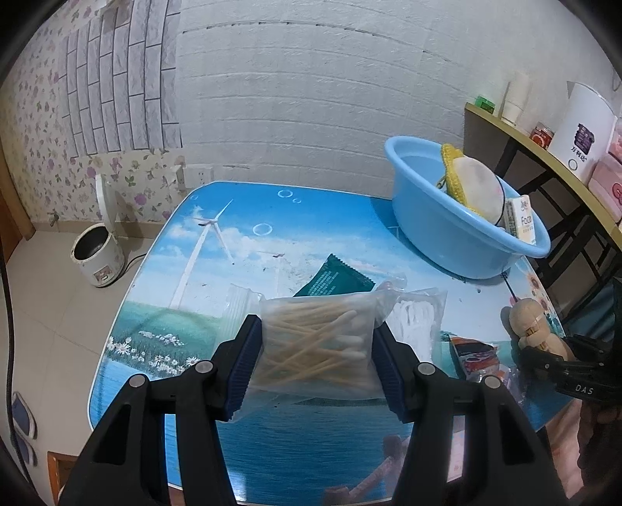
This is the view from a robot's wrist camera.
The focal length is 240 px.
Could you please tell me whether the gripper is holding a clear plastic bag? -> Yes, it is.
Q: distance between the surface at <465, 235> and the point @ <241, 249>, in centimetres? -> 22.4 cm.
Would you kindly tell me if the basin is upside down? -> No, it's upright.
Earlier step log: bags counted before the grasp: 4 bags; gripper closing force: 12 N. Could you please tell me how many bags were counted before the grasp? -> There were 4 bags counted before the grasp.
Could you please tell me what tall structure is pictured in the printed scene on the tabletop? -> A white wind turbine is pictured in the printed scene.
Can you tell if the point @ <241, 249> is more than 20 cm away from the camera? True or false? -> True.
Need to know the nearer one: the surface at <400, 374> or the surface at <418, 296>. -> The surface at <400, 374>.
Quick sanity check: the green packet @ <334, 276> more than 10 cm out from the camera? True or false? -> True.
